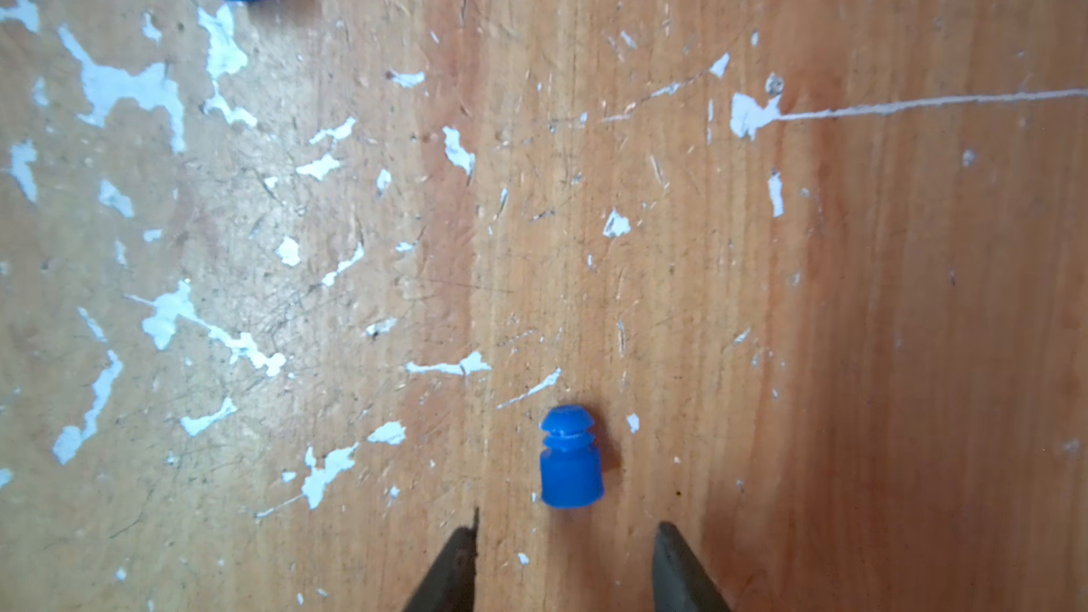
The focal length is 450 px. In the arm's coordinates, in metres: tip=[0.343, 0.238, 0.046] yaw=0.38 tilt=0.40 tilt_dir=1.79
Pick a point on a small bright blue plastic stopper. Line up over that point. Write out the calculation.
Small bright blue plastic stopper: pixel (571, 457)
Going straight down, the gripper lands at: (563, 499)
Offset right in the image ~ 0.002 m
Offset up in the image ~ 0.010 m
Image right, in the arm's axes = (cos(yaw), sin(yaw)) = (cos(0.38), sin(0.38)) = (0.929, 0.371)
Image up, in the arm's axes = (-sin(yaw), cos(yaw)) = (-0.371, 0.929)
Move = offset right * image right + offset up * image up = 0.002 * (0.929, 0.371) + 0.010 * (-0.371, 0.929) = (-0.002, 0.010) m
New position = tip + move = (0.343, 0.238) + (-0.002, 0.010) = (0.341, 0.248) m
Length of the move = sqrt((-0.002)**2 + 0.010**2) = 0.010 m
Lined up before moving (within 0.02 m)? 0.010 < 0.02, so yes
